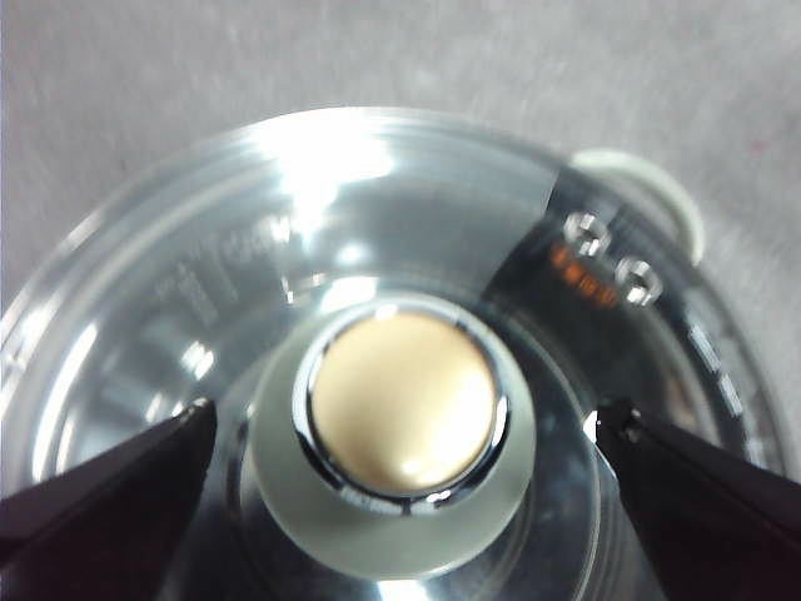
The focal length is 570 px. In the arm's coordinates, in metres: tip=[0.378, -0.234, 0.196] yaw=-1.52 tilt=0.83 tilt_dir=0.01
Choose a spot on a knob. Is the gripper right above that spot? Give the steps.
Knob: at (404, 402)
Going straight down, the gripper lands at: (409, 416)
Error right in the image ≈ -0.002 m
Error up in the image ≈ -0.002 m
Image right, in the arm's axes = (cos(yaw), sin(yaw)) = (cos(-1.52), sin(-1.52)) = (0.051, -0.999)
Image up, in the arm's axes = (-sin(yaw), cos(yaw)) = (0.999, 0.051)
Move = error right × image right + error up × image up = -0.002 × (0.051, -0.999) + (-0.002) × (0.999, 0.051) = (-0.002, 0.002) m
New position = tip + move = (0.378, -0.234) + (-0.002, 0.002) = (0.376, -0.232) m
Length of the move = √((-0.002)² + 0.002²) = 0.003 m
Lined up (within 0.02 m)? 0.003 < 0.02, so yes
